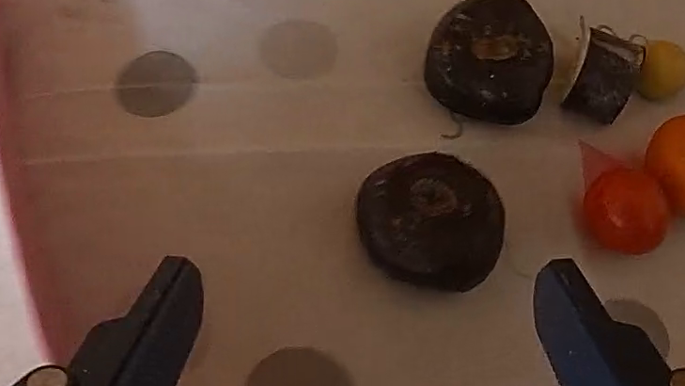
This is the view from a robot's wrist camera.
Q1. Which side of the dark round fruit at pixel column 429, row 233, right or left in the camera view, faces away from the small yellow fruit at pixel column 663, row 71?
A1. left

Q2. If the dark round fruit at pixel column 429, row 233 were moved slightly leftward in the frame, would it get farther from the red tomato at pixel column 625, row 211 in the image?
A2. yes

